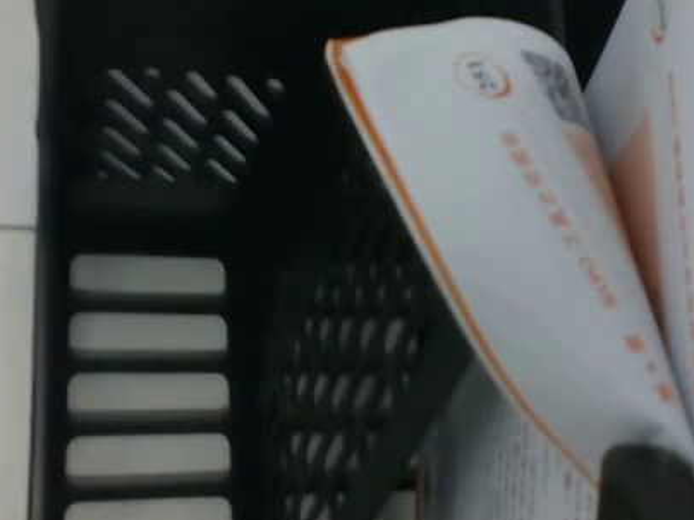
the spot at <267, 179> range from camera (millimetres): 383
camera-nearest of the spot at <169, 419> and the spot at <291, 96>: spot at <291, 96>
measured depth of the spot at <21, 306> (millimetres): 442
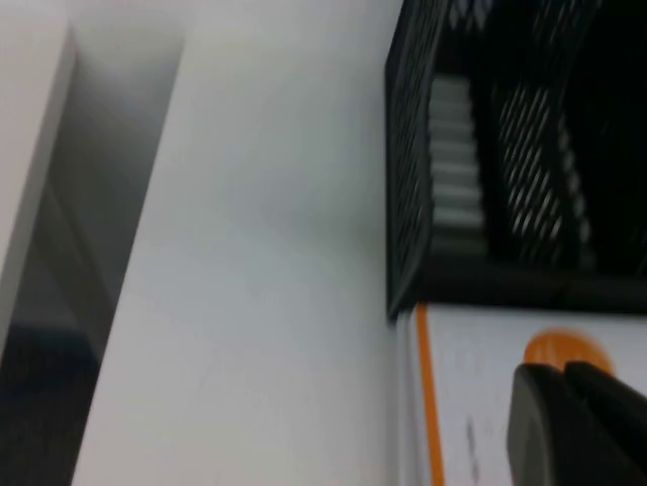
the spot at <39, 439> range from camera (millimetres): 1173
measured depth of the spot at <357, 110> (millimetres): 558
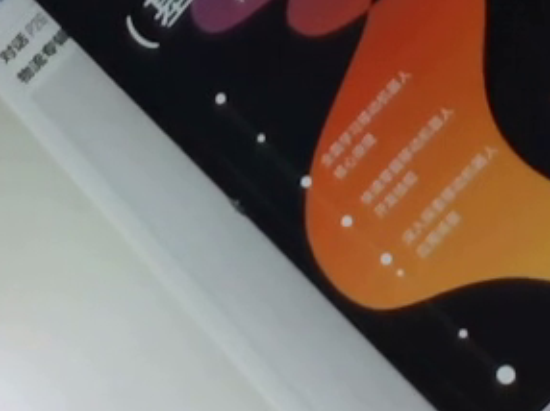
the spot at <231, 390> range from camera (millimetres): 373
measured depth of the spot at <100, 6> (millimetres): 370
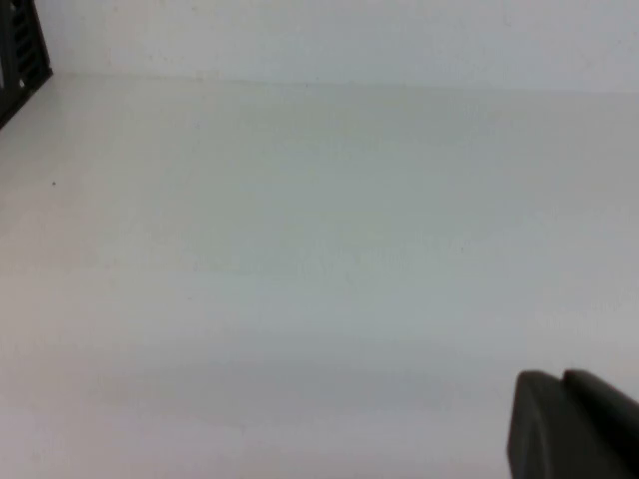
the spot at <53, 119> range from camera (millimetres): 527
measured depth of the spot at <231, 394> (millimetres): 307
